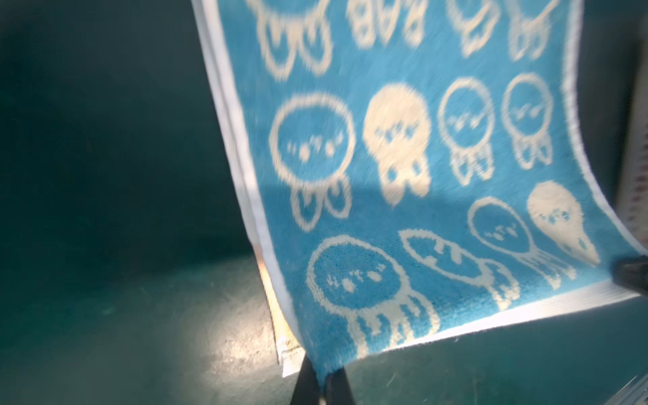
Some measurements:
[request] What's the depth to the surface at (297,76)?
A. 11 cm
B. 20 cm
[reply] A
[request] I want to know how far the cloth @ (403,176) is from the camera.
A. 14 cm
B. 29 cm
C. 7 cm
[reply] A
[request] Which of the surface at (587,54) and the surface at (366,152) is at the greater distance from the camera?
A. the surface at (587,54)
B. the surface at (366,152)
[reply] A
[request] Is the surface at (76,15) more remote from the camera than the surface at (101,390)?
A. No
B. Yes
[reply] A
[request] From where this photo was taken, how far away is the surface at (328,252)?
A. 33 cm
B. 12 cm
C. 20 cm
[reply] B
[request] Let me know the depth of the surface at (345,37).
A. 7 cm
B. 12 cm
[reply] B
